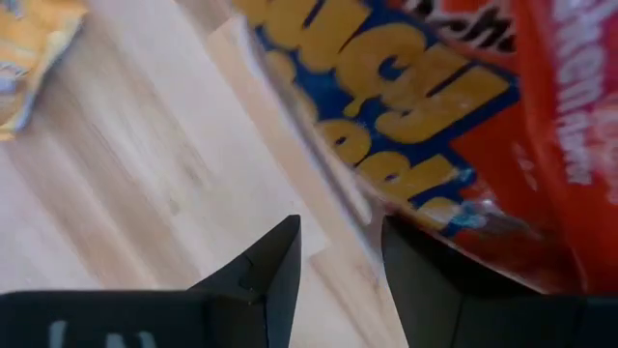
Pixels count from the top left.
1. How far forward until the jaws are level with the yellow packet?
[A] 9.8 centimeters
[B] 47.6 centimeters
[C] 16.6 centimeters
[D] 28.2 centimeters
A
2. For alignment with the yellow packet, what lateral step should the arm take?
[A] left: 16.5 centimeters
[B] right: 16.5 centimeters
A
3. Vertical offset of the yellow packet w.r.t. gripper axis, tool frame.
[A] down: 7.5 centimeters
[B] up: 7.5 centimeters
B
